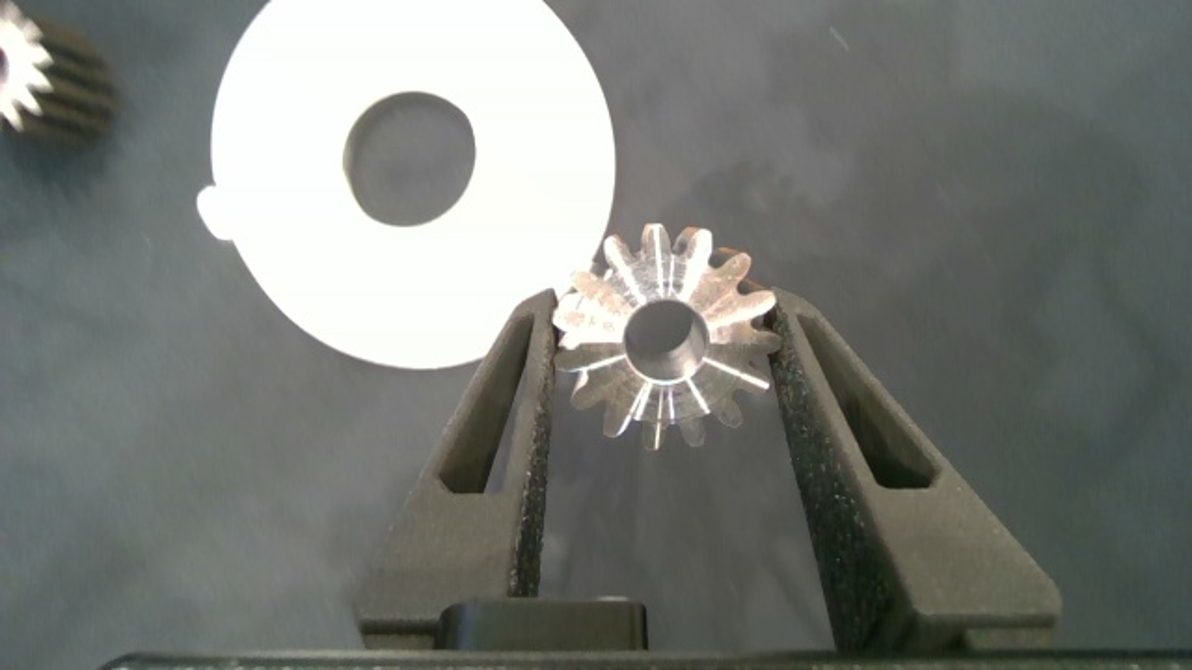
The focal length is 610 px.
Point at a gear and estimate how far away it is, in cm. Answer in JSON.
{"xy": [663, 371], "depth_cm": 11.2}
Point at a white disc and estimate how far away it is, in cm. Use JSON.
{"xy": [403, 294], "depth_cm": 21.1}
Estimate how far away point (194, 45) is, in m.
0.219
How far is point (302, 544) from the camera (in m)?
0.230
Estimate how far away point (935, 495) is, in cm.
7.3
